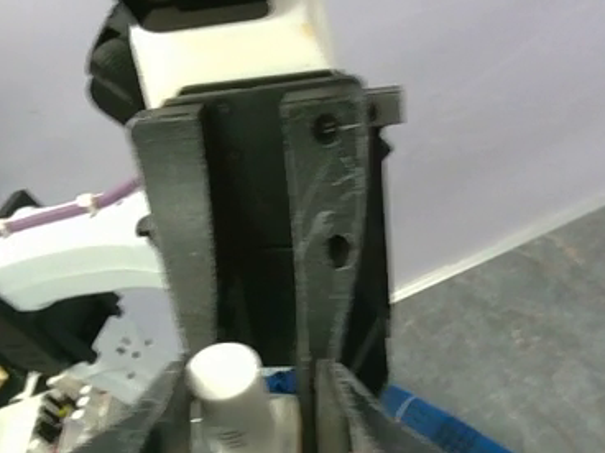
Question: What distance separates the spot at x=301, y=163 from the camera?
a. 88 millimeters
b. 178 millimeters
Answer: b

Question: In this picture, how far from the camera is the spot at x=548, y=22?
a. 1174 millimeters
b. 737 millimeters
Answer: b

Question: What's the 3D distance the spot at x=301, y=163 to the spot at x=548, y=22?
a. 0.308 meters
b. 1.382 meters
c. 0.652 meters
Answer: c

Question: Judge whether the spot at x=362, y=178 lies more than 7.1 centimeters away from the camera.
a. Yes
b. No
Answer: a

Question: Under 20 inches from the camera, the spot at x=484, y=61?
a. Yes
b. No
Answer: b

